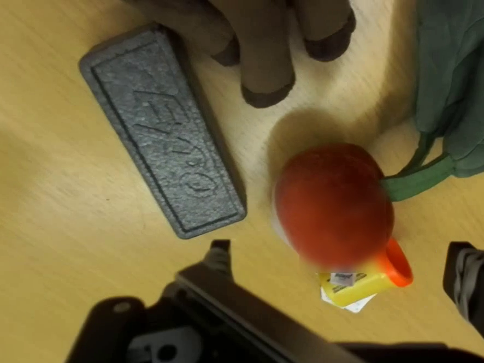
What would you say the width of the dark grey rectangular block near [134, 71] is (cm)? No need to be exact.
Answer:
Around 5 centimetres across.
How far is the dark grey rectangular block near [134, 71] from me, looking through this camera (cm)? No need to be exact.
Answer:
21 centimetres.
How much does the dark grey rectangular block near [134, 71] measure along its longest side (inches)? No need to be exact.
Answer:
around 5 inches
